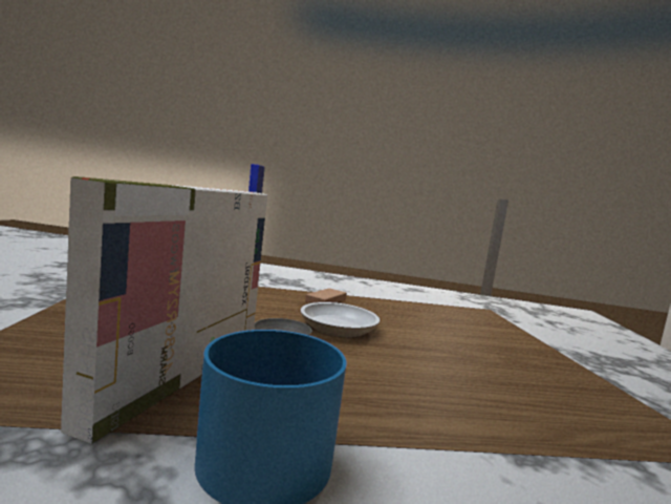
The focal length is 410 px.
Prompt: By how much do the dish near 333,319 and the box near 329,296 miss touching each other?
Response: 0.03 m.

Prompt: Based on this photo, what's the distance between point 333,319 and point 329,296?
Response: 0.07 m.

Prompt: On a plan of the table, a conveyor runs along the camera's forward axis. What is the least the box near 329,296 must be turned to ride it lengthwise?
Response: 28°.

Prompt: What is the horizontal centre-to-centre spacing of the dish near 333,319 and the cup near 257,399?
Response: 0.22 m.

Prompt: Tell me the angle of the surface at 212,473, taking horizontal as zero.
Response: 90°.

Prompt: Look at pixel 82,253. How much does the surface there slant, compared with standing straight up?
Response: 0°.

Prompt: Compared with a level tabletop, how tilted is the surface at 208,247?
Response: 90°.

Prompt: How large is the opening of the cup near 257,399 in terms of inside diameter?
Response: 0.06 m.

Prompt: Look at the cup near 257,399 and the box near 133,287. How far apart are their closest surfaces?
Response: 0.04 m.

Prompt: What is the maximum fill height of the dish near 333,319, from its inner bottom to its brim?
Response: 0.01 m.

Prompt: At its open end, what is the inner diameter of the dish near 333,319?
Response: 0.07 m.

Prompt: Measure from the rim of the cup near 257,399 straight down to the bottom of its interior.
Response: 0.05 m.

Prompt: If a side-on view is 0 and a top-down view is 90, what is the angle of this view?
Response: 8°.

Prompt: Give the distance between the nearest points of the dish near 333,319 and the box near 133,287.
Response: 0.06 m.

